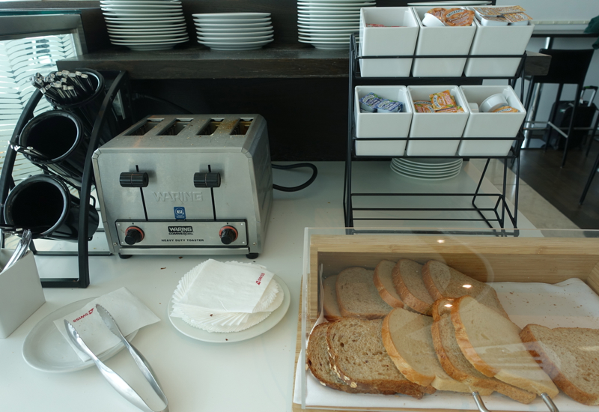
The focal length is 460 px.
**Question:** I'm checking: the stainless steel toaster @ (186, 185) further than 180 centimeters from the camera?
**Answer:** No.

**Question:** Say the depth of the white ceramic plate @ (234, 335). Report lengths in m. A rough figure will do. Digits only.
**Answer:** 0.66

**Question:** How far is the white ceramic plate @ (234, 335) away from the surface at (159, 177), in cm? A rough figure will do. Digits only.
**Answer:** 30

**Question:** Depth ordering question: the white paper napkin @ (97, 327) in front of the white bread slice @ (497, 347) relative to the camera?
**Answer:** No.

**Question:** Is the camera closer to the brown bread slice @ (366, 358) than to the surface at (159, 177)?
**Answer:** Yes.

